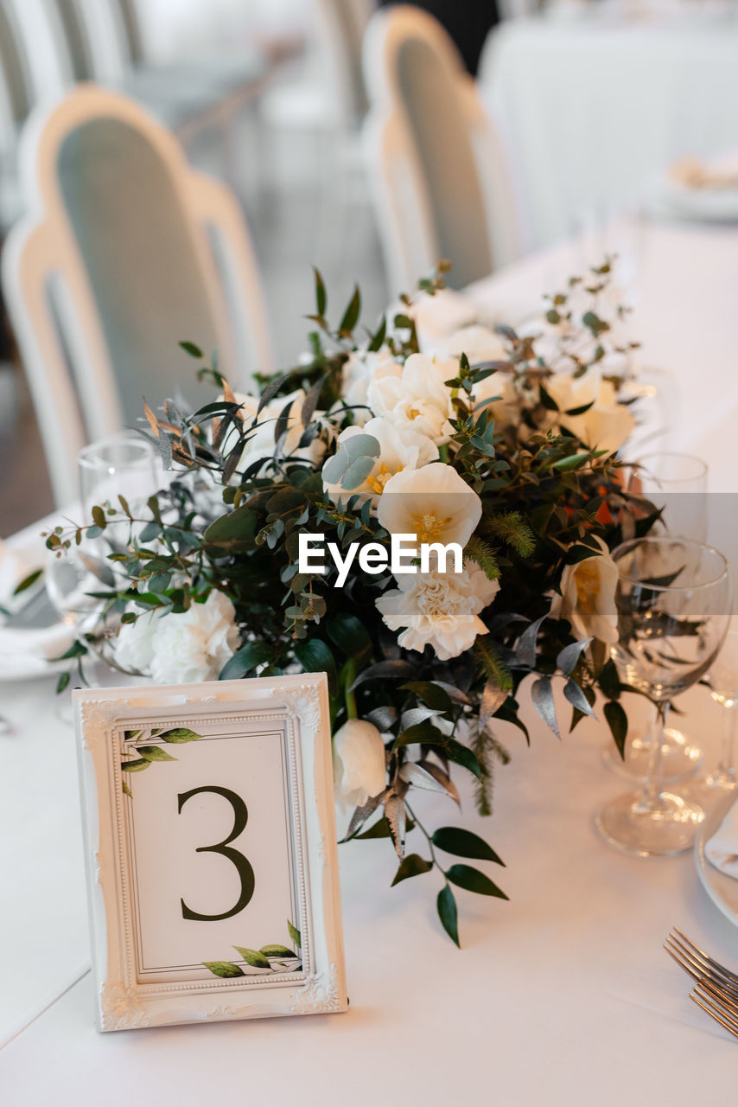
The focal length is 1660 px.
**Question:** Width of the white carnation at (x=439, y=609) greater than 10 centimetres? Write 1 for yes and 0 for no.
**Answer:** 0

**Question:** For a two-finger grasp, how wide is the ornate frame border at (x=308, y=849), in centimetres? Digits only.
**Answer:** 15.7

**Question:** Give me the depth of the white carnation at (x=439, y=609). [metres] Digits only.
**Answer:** 1.025

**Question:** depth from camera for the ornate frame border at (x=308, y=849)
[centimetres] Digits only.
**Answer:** 105.3

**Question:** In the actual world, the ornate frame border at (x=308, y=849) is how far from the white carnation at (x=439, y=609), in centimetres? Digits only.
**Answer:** 17.7

